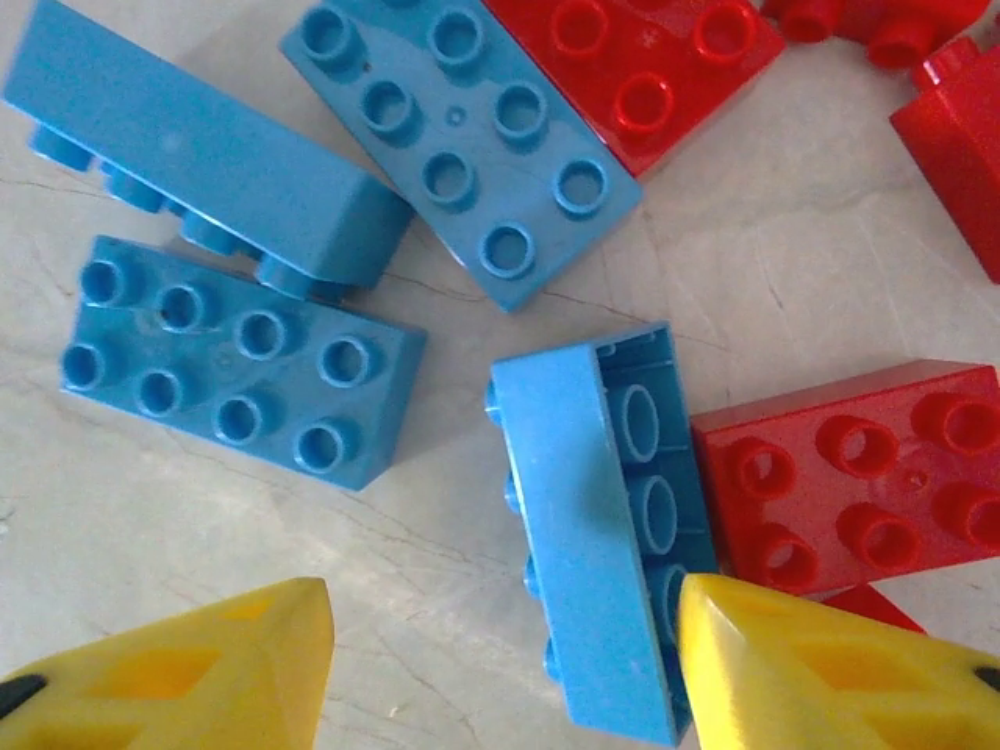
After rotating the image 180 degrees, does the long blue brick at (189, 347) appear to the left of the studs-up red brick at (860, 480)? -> no
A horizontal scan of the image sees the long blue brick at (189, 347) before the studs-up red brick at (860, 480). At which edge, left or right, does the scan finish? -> right
